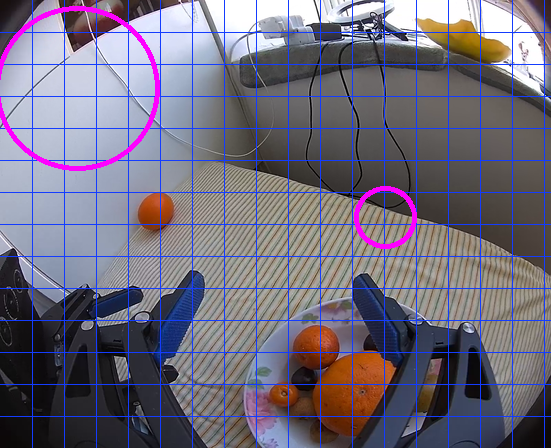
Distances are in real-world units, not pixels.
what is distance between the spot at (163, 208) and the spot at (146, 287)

approximately 143 mm

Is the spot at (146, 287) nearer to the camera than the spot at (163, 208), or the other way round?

the spot at (146, 287)

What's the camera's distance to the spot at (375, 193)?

approximately 432 mm

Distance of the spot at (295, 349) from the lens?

approximately 145 mm

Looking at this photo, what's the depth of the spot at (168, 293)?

approximately 261 mm

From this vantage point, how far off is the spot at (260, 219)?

approximately 301 mm

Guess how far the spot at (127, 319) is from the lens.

approximately 240 mm

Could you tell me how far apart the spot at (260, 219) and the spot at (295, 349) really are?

approximately 190 mm

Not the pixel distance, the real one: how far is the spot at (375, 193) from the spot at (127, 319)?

approximately 530 mm

